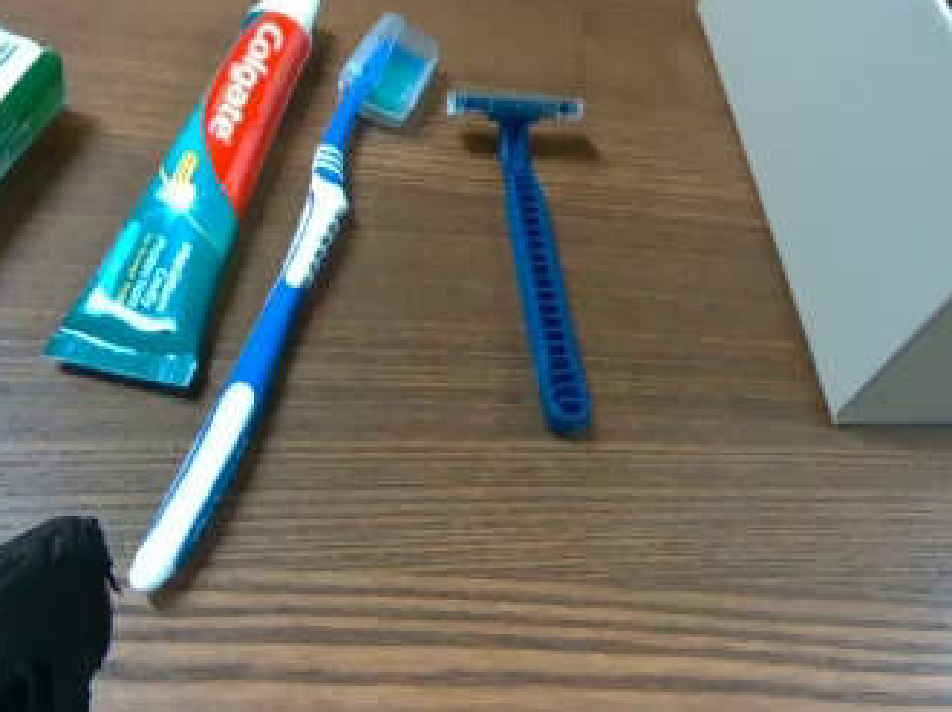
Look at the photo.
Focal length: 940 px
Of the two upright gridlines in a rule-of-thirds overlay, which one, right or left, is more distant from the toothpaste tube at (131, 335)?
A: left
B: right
B
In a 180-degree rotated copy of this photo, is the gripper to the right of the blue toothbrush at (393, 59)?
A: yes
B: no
B
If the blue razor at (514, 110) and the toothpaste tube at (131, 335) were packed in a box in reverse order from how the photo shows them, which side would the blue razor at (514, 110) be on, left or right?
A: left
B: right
A
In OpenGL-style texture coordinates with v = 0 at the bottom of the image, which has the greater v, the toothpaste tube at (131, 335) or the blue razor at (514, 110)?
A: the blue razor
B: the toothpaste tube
A
